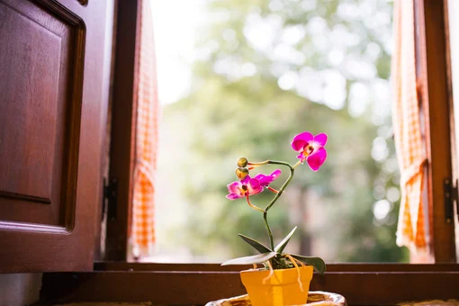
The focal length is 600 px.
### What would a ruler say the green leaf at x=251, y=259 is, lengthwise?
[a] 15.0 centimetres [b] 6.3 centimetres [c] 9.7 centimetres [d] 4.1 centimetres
b

